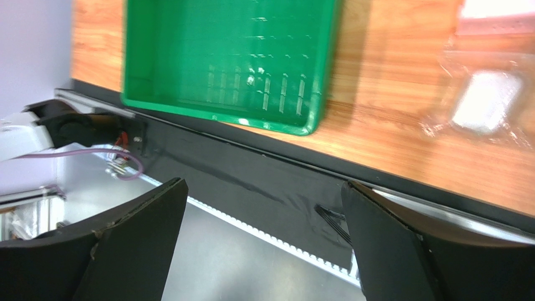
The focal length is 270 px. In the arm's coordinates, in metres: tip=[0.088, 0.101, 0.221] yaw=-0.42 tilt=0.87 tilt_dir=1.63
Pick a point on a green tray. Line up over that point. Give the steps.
Green tray: at (229, 57)
Spot straight below the gripper: (351, 141)
Gap right in the image ~ -0.190 m
Gap up in the image ~ 0.124 m
Image right, in the arm's axes = (cos(yaw), sin(yaw)) = (cos(-0.42), sin(-0.42)) = (0.913, -0.408)
Image up, in the arm's axes = (-sin(yaw), cos(yaw)) = (0.408, 0.913)
Move = gap right * image right + gap up * image up = -0.190 * (0.913, -0.408) + 0.124 * (0.408, 0.913) = (-0.123, 0.191) m
New position = tip + move = (0.088, 0.101) + (-0.123, 0.191) = (-0.035, 0.292) m
Length of the move = sqrt((-0.123)**2 + 0.191**2) = 0.227 m
Lined up before the move (within 0.02 m)? 0.227 >= 0.02, so no
